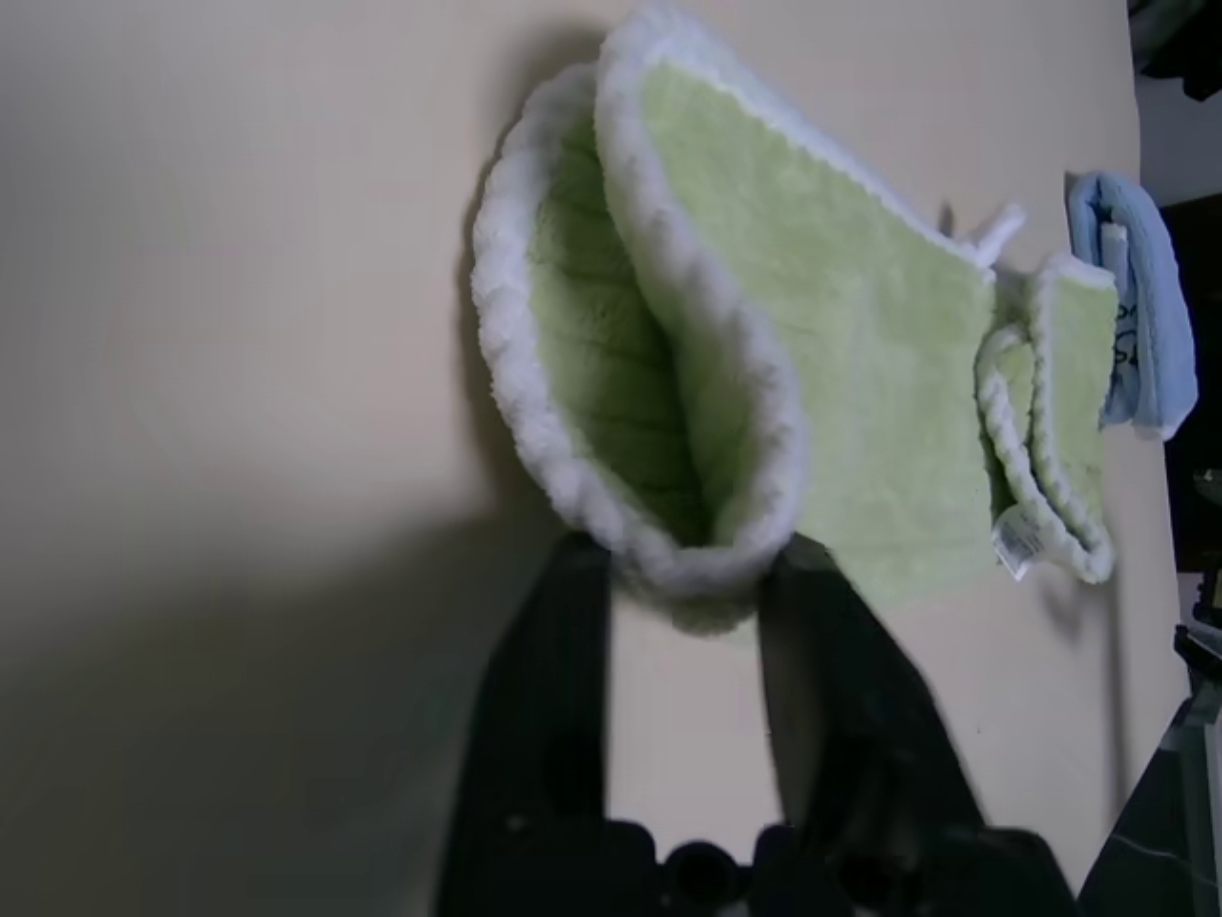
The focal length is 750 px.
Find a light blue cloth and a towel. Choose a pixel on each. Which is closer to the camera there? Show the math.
Light blue cloth: at (1117, 230), depth ≈ 46.0 cm
Towel: at (732, 339), depth ≈ 11.5 cm
Comparison: 11.5 < 46.0
Answer: towel
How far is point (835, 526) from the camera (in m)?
0.172
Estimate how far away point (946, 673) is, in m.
0.293
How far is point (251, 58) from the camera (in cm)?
11.6
